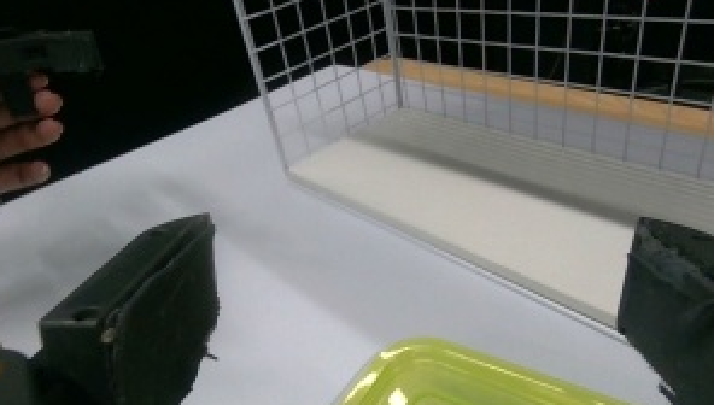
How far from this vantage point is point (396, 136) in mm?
506

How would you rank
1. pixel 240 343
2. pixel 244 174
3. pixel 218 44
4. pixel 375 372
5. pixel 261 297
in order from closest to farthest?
pixel 375 372, pixel 240 343, pixel 261 297, pixel 244 174, pixel 218 44

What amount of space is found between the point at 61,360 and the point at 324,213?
1.228 feet

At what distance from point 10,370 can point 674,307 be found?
8.7cm

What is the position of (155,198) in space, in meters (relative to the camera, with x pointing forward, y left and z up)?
(0.515, 0.196, 0.003)

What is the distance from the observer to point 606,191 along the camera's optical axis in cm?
36.9

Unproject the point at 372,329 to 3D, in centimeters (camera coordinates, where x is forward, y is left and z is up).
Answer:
(31.6, -1.0, -7.7)

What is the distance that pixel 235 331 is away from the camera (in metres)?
0.34

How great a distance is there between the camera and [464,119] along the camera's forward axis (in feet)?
1.68

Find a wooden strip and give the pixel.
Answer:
(628, 102)

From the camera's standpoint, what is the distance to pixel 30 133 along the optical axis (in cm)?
34.6

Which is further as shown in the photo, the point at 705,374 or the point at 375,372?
the point at 375,372

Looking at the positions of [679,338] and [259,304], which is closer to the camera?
[679,338]

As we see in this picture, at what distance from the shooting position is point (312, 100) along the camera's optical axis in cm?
67.7

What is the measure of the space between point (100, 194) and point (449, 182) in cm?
36.2

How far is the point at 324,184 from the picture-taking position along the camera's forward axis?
44.9 centimetres

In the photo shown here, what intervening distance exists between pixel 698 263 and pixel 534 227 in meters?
0.29

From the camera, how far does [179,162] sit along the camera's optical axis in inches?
22.71
